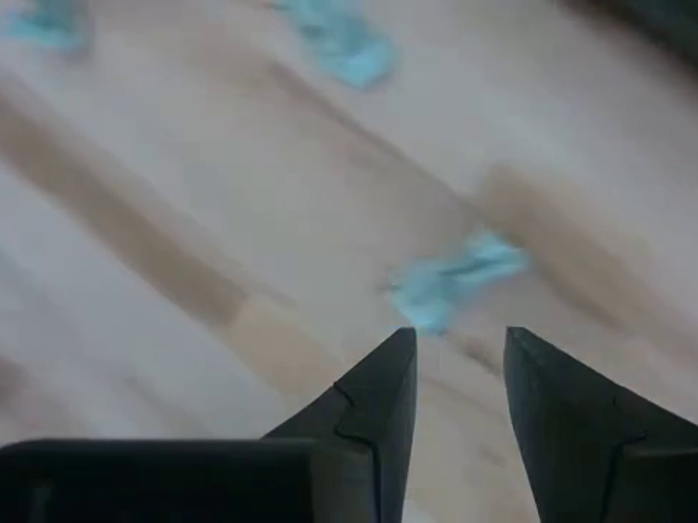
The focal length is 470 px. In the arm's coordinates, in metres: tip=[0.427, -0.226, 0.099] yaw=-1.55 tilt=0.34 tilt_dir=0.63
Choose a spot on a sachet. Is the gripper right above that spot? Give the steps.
Sachet: at (451, 281)
Spot straight below the gripper: (486, 288)
Gap right in the image ≈ -0.015 m
Gap up in the image ≈ 0.004 m
Image right, in the arm's axes = (cos(yaw), sin(yaw)) = (cos(-1.55), sin(-1.55)) = (0.021, -1.000)
Image up, in the arm's axes = (-sin(yaw), cos(yaw)) = (1.000, 0.021)
Move = gap right × image right + gap up × image up = -0.015 × (0.021, -1.000) + 0.004 × (1.000, 0.021) = (0.004, 0.015) m
New position = tip + move = (0.427, -0.226) + (0.004, 0.015) = (0.431, -0.211) m
Distance to move = √(0.004² + 0.015²) = 0.016 m
Lined up (within 0.02 m)? 0.016 < 0.02, so yes
